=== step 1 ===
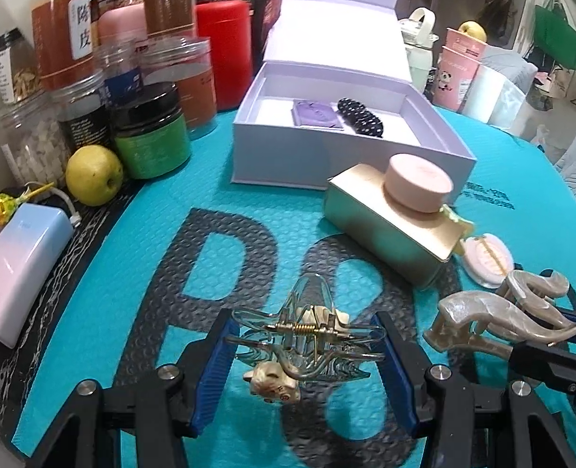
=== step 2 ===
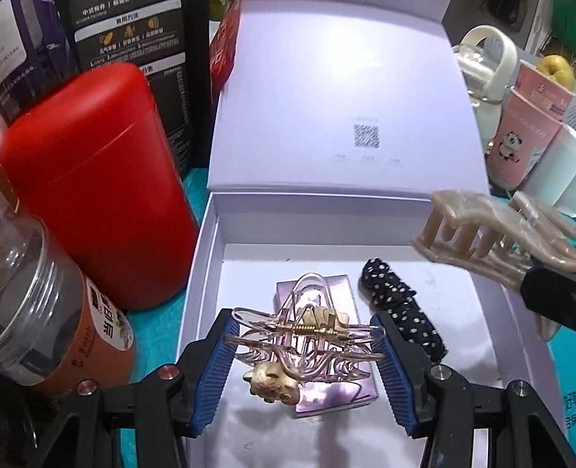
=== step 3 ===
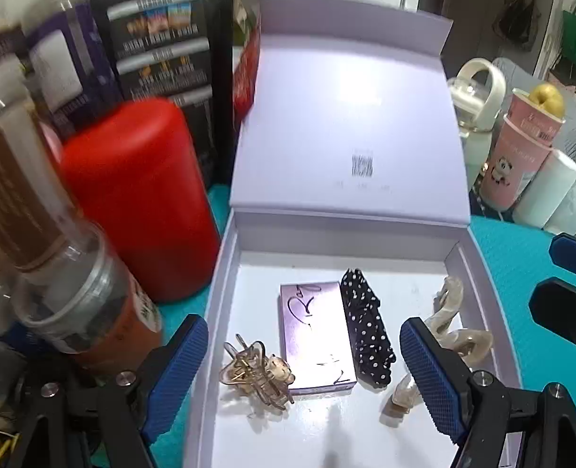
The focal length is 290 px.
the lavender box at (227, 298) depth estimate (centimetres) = 23
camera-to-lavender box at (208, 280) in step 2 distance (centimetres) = 18
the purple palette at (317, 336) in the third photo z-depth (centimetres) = 21
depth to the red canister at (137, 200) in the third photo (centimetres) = 17
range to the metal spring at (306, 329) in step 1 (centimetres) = 10
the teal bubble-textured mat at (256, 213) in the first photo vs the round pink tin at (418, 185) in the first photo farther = teal bubble-textured mat
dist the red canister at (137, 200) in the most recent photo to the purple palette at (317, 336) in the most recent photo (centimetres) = 16
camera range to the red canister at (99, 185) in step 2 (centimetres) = 12
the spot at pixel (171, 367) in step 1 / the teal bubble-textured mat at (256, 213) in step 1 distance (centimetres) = 16
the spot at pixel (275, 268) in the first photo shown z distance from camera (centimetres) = 20
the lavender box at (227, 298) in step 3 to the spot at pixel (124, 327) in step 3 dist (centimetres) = 9
